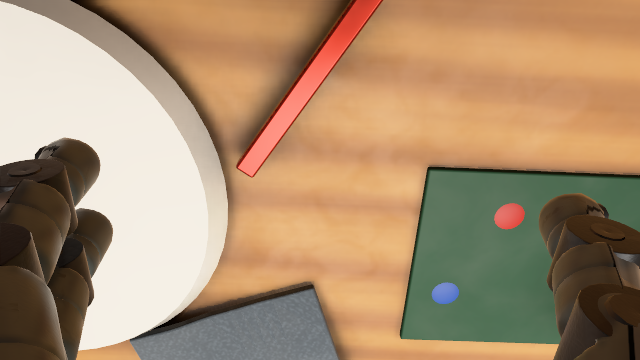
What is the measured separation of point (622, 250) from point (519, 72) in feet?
0.657

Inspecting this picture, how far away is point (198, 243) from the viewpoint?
11.41 inches

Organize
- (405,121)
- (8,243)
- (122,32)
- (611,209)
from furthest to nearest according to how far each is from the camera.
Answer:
(611,209)
(405,121)
(122,32)
(8,243)

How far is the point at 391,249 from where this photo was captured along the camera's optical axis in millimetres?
325

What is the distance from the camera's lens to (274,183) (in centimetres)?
30.1

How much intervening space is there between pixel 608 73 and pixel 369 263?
209 mm

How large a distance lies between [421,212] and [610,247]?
8.28 inches

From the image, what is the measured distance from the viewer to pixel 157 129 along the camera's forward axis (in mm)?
256

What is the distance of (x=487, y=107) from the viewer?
0.911 feet

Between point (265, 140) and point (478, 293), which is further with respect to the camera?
point (478, 293)

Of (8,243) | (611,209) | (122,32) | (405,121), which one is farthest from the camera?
(611,209)

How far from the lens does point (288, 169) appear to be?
296 mm

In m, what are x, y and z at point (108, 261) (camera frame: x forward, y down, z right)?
(0.303, 0.059, -0.154)

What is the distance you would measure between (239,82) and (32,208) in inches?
7.84

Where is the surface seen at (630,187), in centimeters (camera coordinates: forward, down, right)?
(29.7, 0.5, 22.2)

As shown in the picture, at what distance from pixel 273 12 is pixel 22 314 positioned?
230mm

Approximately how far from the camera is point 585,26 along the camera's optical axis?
25.7 centimetres

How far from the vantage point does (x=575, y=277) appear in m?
0.091

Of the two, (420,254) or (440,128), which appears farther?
(420,254)

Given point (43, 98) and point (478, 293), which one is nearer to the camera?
point (43, 98)

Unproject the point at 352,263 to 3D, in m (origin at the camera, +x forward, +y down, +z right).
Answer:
(0.330, 0.066, 0.026)

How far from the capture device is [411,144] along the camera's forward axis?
0.946 ft

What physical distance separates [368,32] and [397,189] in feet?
0.365
